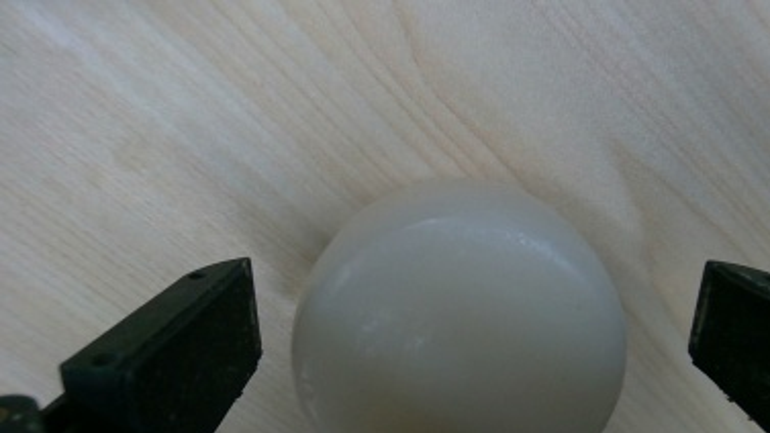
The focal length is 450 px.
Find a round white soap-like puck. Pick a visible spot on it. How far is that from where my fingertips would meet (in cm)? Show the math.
Where the fingertips would meet: at (467, 270), depth ≈ 11.2 cm
Round white soap-like puck: at (458, 342), depth ≈ 7.6 cm
Forward = object depth - fingertip depth = 7.6 - 11.2 = -3.6 cm
Right of the fingertips ≈ -0.4 cm
Down from the fingertips ≈ 1.0 cm
Total distance = sqrt(forward^2 + right^2 + down^2) = sqrt((-3.6)^2 + (-0.4)^2 + 1.0^2) = 3.8 cm
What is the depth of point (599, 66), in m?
0.103
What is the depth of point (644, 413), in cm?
12.9
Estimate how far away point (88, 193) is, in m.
0.106
